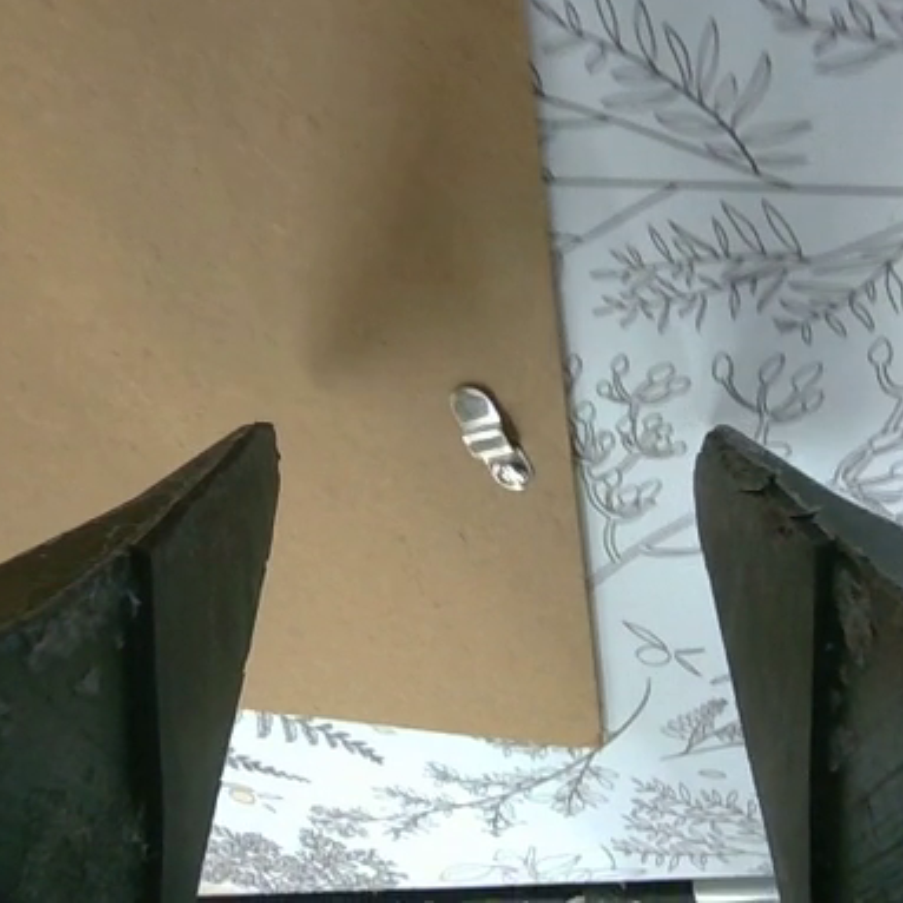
How far does the hand have to reach forward to get level with the small metal clip at column 482, row 420? Round it. -> around 1cm
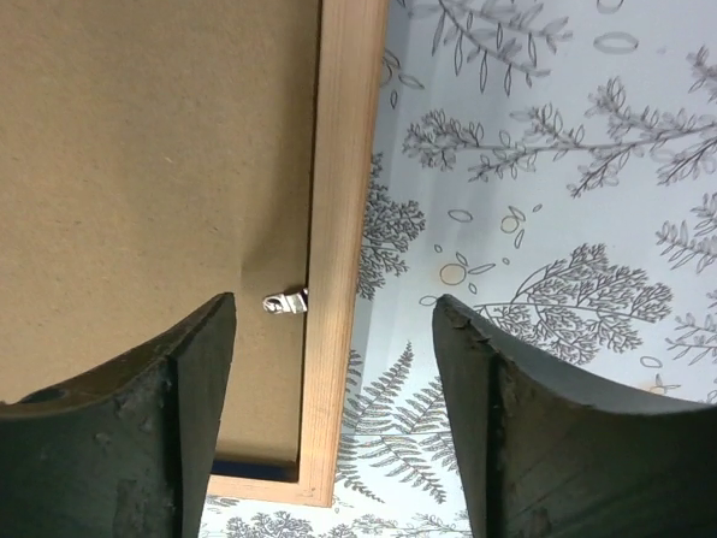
How far does the hand have to reach forward to get level with the small metal clip at column 276, row 303? Round it. -> around 1cm
